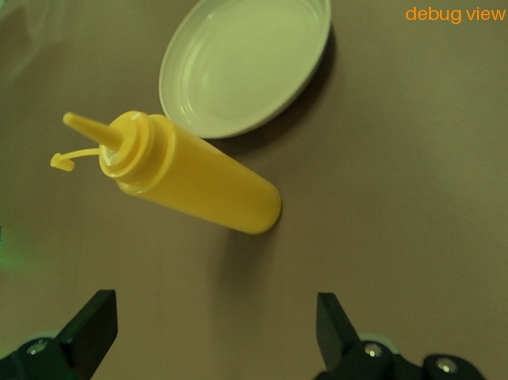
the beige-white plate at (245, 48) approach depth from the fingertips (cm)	21.8
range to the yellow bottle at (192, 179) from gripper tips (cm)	6.9
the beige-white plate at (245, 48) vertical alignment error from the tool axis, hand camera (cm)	up 17.1
